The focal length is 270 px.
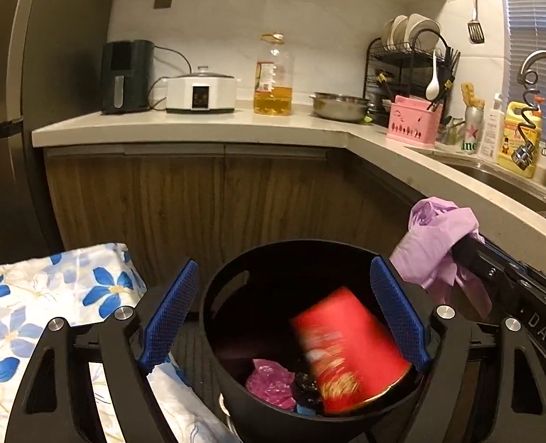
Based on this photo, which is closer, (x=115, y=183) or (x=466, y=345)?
(x=466, y=345)

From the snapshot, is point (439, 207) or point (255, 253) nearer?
point (439, 207)

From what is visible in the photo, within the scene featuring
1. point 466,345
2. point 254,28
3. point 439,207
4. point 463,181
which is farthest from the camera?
point 254,28

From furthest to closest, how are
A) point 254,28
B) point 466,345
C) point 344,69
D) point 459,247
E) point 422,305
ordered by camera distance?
point 344,69 > point 254,28 > point 459,247 > point 422,305 > point 466,345

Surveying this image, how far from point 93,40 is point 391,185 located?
1.25 metres

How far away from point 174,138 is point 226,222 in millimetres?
289

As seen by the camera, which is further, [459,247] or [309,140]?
[309,140]

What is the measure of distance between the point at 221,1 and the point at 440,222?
1.28 meters

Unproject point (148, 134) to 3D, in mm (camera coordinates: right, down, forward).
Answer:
(-329, -219, 605)

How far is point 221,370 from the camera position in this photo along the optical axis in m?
0.15

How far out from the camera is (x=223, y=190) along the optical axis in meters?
0.73

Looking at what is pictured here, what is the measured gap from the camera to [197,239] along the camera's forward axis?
78.7 centimetres

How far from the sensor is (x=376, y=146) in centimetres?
53.4

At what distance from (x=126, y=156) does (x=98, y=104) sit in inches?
23.82

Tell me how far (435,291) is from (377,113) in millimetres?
1154

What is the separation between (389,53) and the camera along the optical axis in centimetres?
92.3

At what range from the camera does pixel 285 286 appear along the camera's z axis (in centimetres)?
33.2

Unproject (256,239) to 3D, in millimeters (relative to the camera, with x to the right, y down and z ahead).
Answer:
(-53, 55, 823)

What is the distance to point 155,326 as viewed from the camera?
0.08 m

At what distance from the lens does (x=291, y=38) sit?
1.00m

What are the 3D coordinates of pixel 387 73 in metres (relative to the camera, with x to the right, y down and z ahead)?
(0.539, -0.687, 1.011)

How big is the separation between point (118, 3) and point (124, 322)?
4.717 feet

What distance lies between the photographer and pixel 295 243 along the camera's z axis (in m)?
0.31
